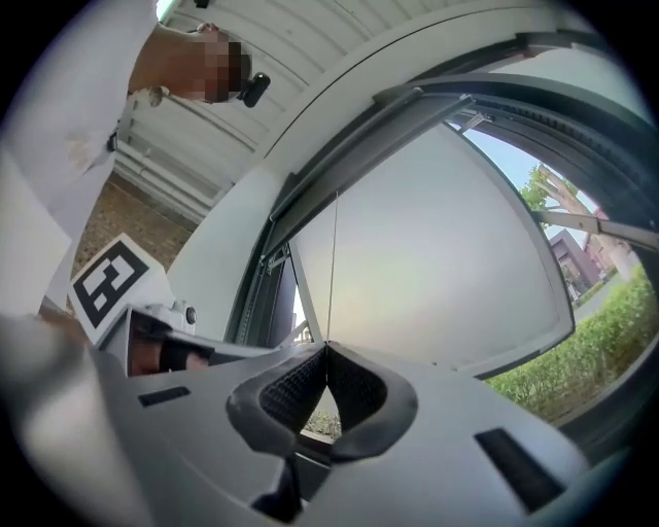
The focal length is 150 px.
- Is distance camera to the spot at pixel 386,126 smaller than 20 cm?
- No
